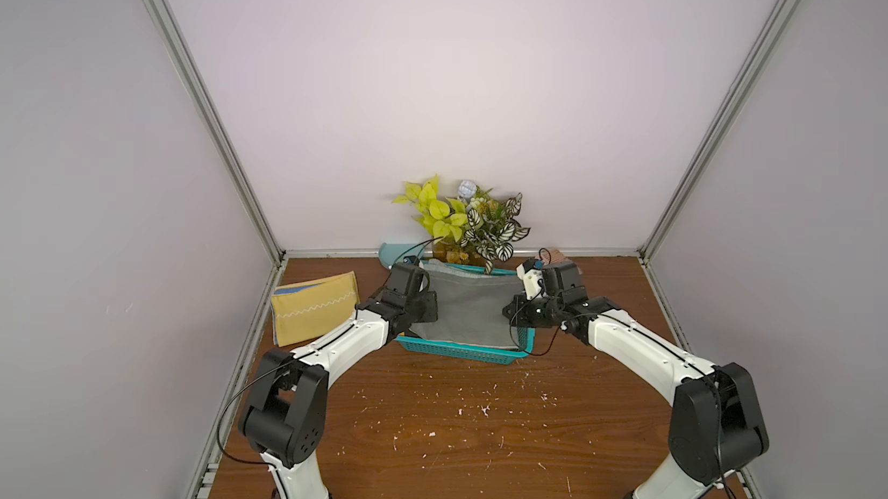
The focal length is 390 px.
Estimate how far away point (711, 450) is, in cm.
45.4
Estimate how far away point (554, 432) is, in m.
0.879
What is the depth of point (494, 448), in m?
0.857
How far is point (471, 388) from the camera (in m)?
0.944
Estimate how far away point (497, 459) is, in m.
0.840
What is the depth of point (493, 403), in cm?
91.5
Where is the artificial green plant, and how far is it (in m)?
(474, 227), 0.942 m
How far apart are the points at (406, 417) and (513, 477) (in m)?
0.267
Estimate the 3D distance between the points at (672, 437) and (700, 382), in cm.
8.2
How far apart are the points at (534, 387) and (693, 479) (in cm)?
46.8
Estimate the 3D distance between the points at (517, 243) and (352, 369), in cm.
54.6
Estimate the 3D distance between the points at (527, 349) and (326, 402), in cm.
51.2
